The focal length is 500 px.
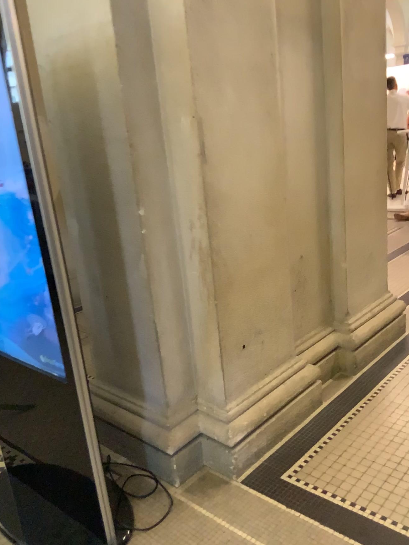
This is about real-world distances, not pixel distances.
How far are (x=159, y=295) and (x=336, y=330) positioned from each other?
126 cm

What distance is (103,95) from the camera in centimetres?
184

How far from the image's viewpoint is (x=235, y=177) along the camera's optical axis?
6.64ft

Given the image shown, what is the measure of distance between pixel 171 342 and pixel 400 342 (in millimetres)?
1730

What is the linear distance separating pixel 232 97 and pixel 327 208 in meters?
1.04

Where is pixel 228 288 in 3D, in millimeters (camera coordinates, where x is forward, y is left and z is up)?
(2069, -98, -66)

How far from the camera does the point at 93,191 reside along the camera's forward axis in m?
2.06

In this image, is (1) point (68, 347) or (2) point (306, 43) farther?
(2) point (306, 43)

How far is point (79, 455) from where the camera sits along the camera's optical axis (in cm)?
237

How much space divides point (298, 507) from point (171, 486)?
0.53 metres

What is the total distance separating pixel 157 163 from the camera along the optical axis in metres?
1.94

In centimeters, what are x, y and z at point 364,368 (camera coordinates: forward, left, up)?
(284, -92, -55)

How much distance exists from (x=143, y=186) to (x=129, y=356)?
2.51 feet

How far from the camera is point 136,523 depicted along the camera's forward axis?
1900 millimetres

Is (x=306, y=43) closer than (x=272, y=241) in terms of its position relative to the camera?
No

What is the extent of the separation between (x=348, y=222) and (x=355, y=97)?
67 cm

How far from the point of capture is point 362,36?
2.67 m

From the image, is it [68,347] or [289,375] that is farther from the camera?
[289,375]

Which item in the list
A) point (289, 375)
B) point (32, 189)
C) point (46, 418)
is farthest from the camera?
point (46, 418)

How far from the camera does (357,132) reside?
2.73m

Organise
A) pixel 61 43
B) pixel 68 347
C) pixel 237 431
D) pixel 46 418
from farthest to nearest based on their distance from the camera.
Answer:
pixel 46 418
pixel 237 431
pixel 61 43
pixel 68 347

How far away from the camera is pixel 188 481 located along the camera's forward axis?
6.94 ft

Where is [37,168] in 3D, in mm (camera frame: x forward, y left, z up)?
(1451, 484, 302)
